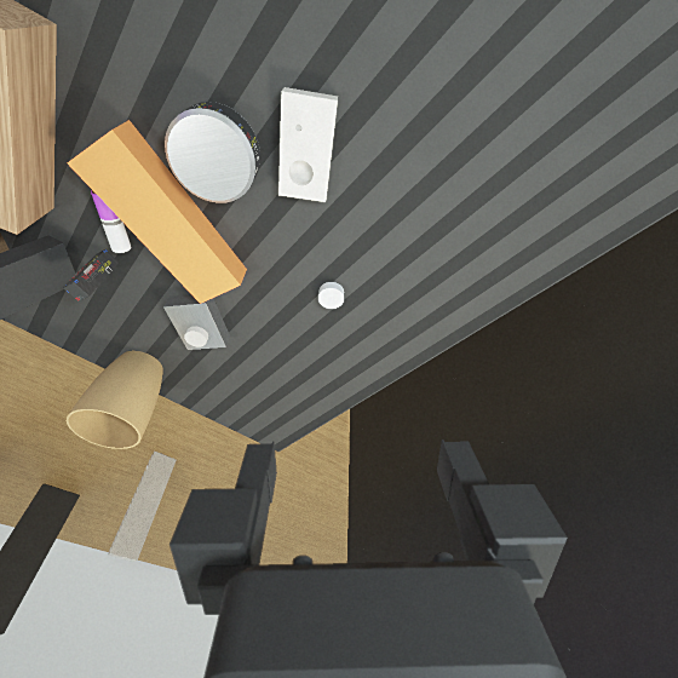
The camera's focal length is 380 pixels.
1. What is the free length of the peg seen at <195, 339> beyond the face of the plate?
10 millimetres
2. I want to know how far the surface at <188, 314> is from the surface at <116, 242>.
117 millimetres
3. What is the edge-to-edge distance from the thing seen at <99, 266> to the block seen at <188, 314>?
71 millimetres
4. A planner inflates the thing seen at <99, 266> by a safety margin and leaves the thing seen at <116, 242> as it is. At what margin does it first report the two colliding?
18 millimetres
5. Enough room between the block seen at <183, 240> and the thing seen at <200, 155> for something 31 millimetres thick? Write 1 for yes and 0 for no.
0
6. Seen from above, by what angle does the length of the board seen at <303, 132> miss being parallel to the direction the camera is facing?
6 deg
